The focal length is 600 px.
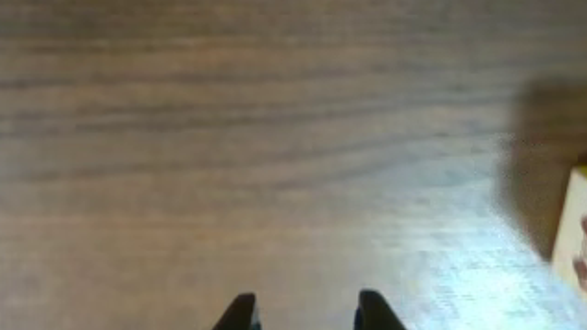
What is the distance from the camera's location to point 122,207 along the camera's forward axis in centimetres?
14.0

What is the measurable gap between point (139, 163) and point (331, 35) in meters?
0.052

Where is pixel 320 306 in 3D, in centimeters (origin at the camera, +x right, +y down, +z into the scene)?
(0.7, 3.7, 16.0)

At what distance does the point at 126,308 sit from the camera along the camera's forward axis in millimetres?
151

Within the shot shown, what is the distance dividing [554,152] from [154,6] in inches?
4.17

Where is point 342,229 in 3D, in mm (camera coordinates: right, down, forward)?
(12, 16, 152)

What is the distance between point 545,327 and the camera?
0.177 m

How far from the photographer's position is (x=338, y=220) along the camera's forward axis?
0.151 metres

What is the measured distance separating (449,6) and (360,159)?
4.2cm

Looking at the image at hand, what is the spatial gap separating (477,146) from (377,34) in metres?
0.040

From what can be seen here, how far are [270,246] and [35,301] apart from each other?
0.057m

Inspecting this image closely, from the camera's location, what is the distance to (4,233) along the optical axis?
0.452ft

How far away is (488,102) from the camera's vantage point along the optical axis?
14.5cm

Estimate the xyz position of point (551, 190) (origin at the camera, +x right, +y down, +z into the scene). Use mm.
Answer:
(69, 7, 158)

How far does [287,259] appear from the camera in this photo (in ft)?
0.501

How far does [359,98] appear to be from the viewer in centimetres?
13.9

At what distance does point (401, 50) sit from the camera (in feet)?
0.446

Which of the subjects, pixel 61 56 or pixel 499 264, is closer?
pixel 61 56

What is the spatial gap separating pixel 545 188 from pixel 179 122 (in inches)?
3.79

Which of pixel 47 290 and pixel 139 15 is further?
pixel 47 290
